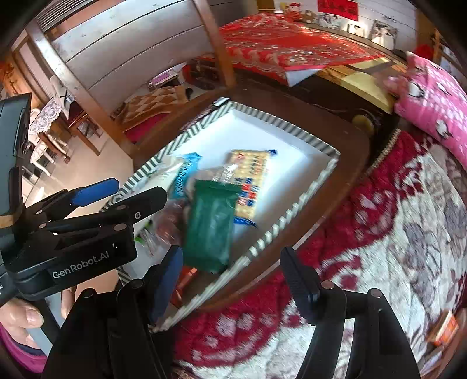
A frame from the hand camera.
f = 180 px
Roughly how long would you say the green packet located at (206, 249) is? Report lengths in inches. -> Somewhere around 3.7 in.
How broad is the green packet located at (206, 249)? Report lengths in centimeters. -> Best guess: 4.6 cm.
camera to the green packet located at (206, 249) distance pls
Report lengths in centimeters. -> About 17.7 cm.
